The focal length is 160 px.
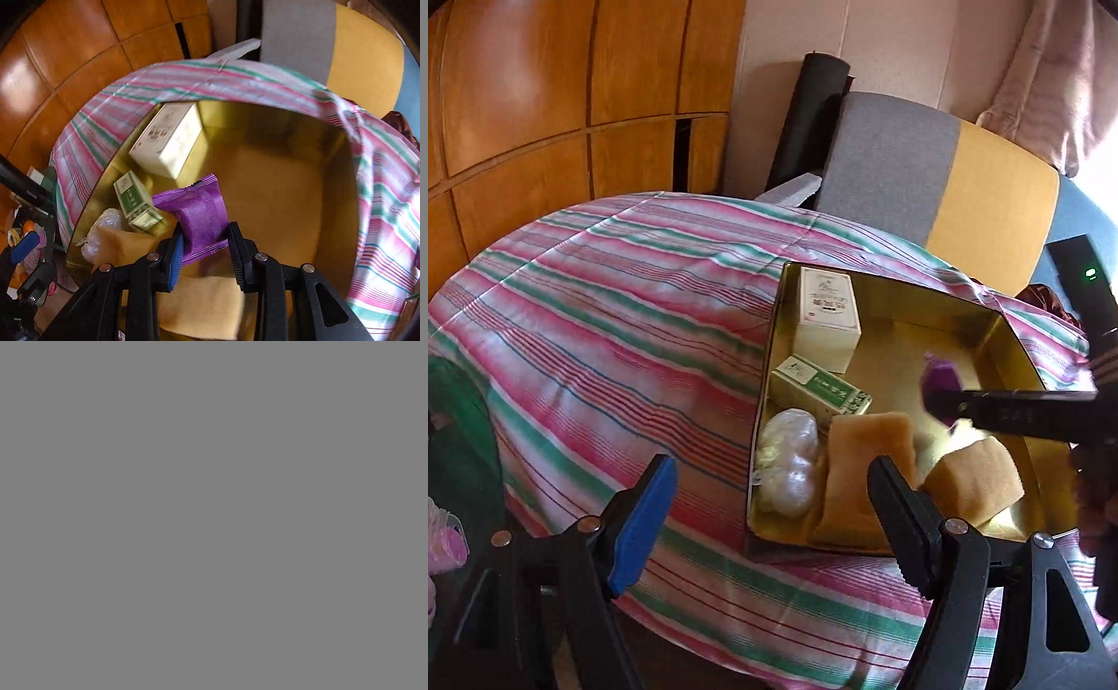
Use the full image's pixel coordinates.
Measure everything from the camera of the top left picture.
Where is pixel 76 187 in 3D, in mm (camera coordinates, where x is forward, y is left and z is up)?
(249, 265, -8)

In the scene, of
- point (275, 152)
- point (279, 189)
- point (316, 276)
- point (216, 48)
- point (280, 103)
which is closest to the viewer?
point (316, 276)

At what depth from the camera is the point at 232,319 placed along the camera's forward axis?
8.6 centimetres

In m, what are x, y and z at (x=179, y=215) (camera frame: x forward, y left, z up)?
(0.101, 0.017, -0.021)

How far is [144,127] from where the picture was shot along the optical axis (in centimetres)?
21.2

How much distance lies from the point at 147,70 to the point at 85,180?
0.474 metres

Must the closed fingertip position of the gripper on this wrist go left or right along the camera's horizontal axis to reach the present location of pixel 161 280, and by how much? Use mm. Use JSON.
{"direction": "left", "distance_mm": 22}

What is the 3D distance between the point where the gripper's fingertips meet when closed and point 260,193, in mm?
82

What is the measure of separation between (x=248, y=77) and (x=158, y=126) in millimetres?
251

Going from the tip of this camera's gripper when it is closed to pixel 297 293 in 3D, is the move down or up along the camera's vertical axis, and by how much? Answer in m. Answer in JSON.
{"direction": "down", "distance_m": 0.018}

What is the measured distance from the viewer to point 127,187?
0.579ft

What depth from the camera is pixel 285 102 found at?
0.805ft

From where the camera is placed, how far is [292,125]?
17.7cm

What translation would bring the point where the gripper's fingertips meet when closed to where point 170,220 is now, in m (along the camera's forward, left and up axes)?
(0.052, 0.043, -0.007)

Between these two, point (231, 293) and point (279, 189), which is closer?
point (231, 293)

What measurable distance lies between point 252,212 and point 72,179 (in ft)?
1.180

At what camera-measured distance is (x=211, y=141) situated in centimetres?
22.8

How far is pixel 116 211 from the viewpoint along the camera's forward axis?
0.555ft

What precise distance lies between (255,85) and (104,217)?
1.152 ft

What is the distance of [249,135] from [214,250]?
0.168m

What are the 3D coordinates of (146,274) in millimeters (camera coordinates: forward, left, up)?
(62, 28, -42)

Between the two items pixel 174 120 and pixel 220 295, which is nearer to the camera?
pixel 220 295

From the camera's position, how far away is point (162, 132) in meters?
0.185

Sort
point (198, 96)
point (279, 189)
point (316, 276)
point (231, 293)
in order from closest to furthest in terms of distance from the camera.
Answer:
point (316, 276), point (231, 293), point (279, 189), point (198, 96)

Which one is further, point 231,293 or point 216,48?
point 216,48

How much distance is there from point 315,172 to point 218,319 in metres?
0.194

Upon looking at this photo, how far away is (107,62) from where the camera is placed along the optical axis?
19.62 inches
